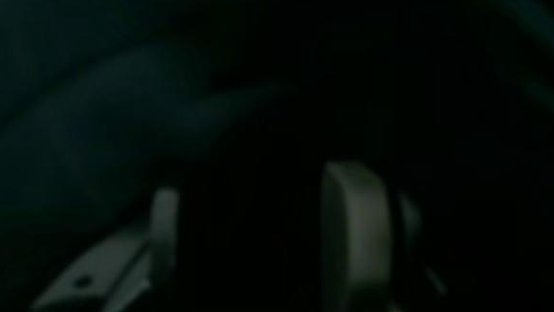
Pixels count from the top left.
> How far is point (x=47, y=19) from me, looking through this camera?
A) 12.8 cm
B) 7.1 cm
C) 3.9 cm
A
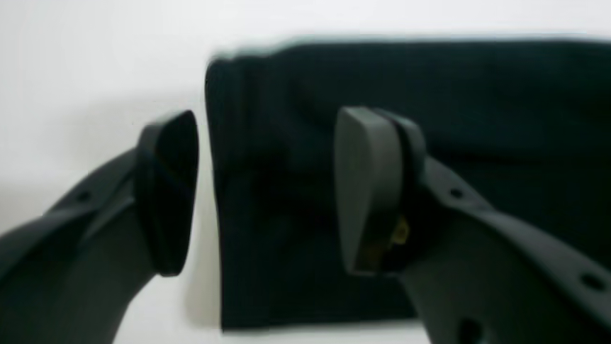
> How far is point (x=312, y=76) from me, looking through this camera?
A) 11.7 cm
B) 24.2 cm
B
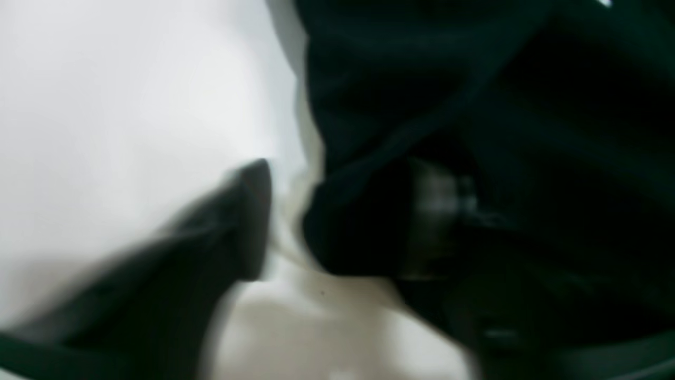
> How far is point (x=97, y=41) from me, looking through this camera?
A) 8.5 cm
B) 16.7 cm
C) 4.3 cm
B
